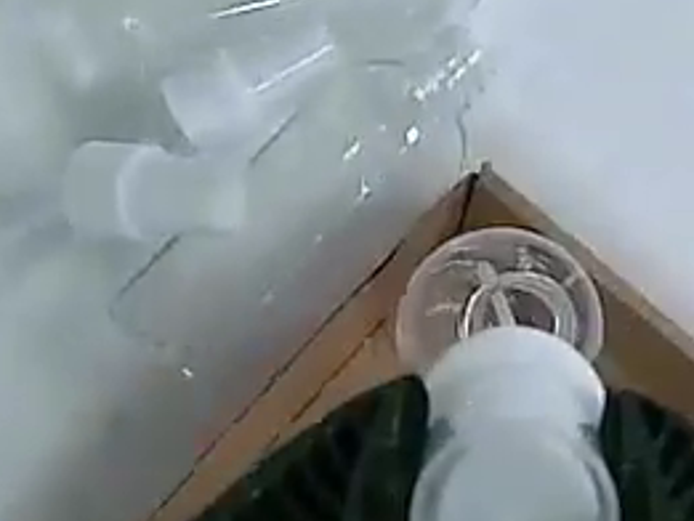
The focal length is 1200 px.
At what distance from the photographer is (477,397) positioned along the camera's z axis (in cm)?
13.0

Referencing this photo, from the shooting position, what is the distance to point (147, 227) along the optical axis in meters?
0.306

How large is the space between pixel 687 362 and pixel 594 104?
9.2cm

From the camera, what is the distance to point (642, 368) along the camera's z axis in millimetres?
299

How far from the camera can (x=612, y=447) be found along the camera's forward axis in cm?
12.7

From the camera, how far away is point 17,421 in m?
0.325

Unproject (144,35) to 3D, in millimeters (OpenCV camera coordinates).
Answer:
(-55, -62, 349)

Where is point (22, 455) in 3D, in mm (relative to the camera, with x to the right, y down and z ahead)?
(-82, 50, 323)

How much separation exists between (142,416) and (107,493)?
0.069 feet

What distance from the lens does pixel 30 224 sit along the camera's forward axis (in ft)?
1.106

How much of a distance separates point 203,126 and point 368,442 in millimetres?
211

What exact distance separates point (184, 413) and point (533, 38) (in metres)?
0.143

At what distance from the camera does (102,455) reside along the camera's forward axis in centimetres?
32.2

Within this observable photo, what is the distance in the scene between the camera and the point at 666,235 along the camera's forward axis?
33.1 centimetres

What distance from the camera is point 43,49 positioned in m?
0.349

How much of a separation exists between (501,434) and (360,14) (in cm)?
24.4

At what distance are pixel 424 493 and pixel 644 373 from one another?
0.188 meters

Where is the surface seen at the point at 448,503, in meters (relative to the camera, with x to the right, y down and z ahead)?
(0.010, 0.025, 0.123)
